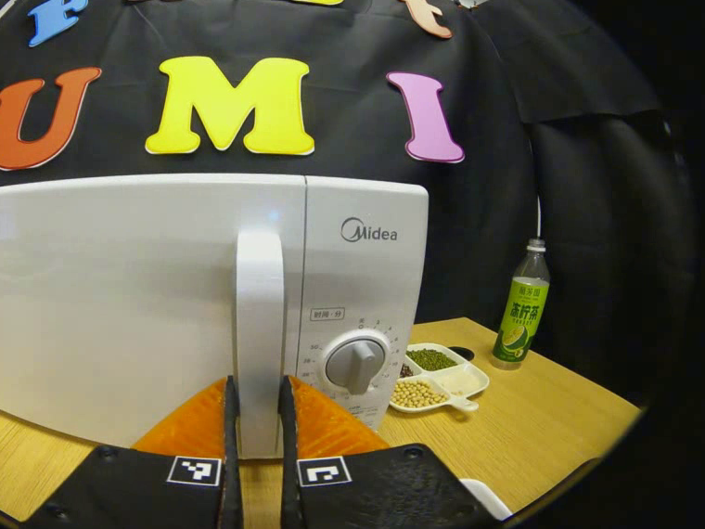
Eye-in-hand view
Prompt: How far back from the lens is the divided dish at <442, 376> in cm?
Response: 34.8cm.

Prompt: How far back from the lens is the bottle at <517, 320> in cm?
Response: 37.6cm.

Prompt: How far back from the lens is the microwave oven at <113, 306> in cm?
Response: 10.8cm.

